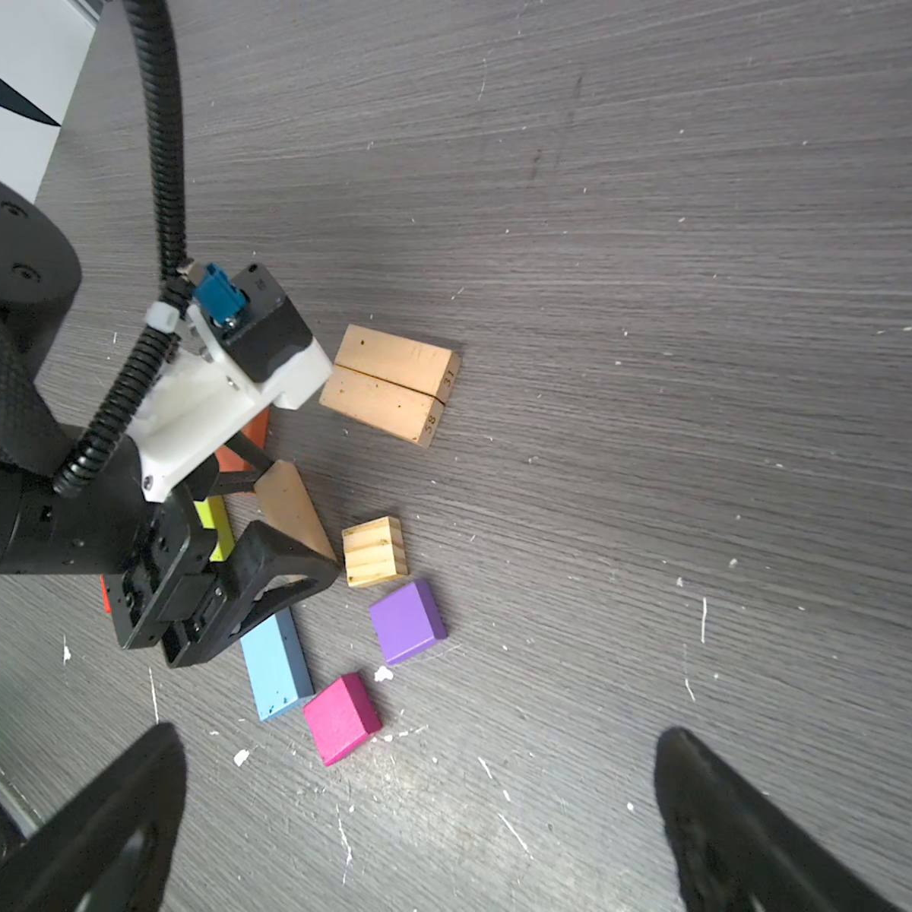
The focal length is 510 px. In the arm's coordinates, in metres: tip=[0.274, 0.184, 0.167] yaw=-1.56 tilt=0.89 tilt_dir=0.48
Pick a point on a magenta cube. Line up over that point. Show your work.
Magenta cube: pixel (343, 720)
Spot straight below the gripper: (586, 677)
Error right in the image ≈ -0.117 m
Error up in the image ≈ -0.021 m
Image right, in the arm's axes = (cos(yaw), sin(yaw)) = (cos(-1.56), sin(-1.56)) = (0.011, -1.000)
Image up, in the arm's axes = (-sin(yaw), cos(yaw)) = (1.000, 0.011)
Move = error right · image right + error up · image up = -0.117 · (0.011, -1.000) + (-0.021) · (1.000, 0.011) = (-0.022, 0.117) m
Goal = tip + move = (0.274, 0.184) + (-0.022, 0.117) = (0.252, 0.301) m
Length of the move = √((-0.022)² + 0.117²) = 0.119 m
Already lined up (within 0.02 m)? 0.119 ≥ 0.02, so no
